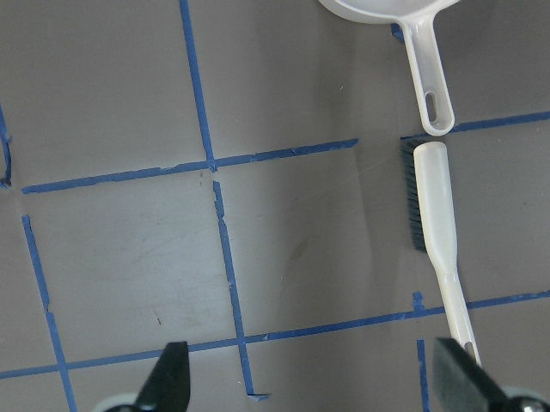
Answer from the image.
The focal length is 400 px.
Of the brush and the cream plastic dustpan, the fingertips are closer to the brush.
